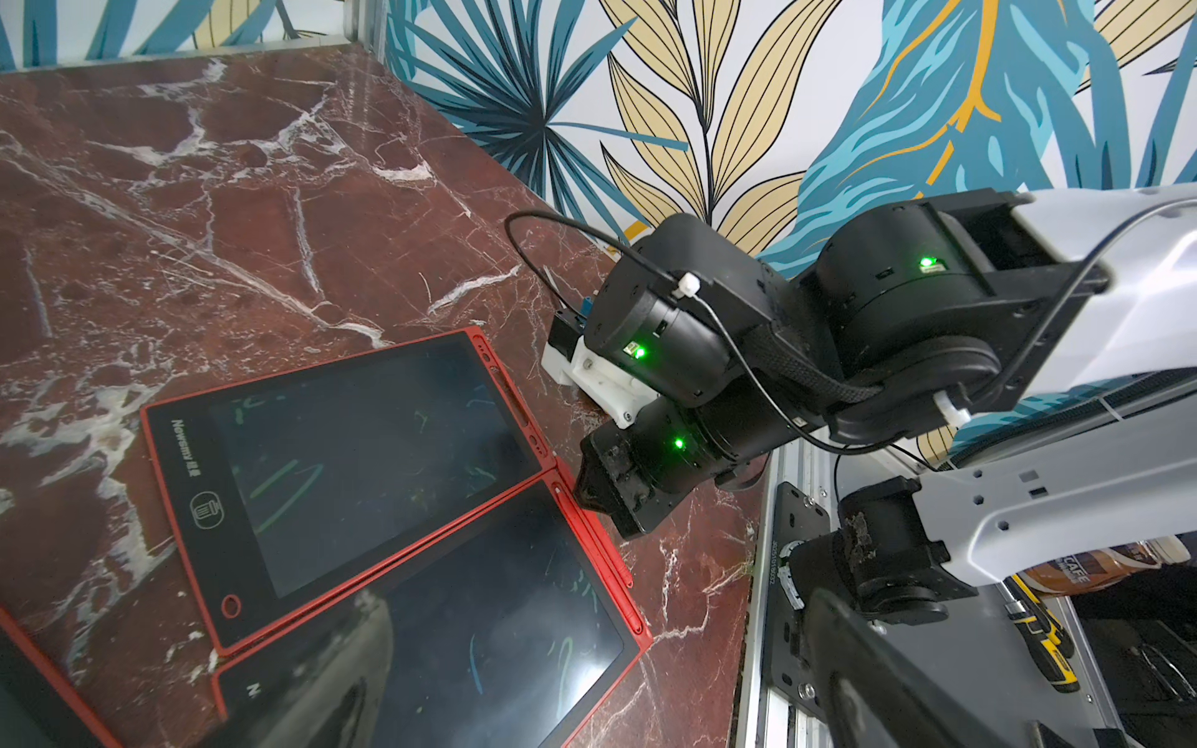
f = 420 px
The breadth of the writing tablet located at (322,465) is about 14.2 cm.
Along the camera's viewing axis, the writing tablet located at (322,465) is 27.3 cm out.
